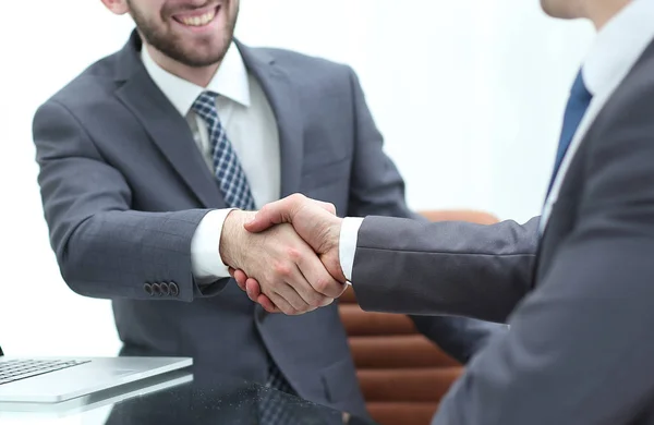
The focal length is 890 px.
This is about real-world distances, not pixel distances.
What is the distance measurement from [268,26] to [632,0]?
187 centimetres

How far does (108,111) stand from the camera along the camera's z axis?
5.89 feet

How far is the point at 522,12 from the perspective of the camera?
276 centimetres

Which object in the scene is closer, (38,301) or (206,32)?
(206,32)

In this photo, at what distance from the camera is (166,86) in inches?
72.8

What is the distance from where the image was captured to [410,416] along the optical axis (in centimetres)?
200

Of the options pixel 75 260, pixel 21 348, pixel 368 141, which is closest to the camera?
pixel 75 260

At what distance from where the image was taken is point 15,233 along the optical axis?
2.48 metres

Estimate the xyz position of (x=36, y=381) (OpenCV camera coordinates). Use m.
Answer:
(-0.41, 0.24, 1.25)

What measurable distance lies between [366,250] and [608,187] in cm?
55

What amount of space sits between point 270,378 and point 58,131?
650 millimetres

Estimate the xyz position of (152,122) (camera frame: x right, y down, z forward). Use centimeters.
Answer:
(-35, -18, 178)

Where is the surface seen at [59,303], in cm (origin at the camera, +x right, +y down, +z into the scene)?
(-76, 26, 255)

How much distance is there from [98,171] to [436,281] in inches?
30.1

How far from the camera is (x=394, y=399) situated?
202cm

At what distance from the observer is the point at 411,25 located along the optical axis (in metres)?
2.75

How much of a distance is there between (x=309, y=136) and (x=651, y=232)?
120 centimetres

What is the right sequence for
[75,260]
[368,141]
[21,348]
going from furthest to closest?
[21,348] → [368,141] → [75,260]

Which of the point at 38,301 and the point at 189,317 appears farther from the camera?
the point at 38,301

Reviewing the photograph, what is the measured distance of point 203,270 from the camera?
1.52 m

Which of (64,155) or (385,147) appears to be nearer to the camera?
(64,155)

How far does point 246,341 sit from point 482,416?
101cm

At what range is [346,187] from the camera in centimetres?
191
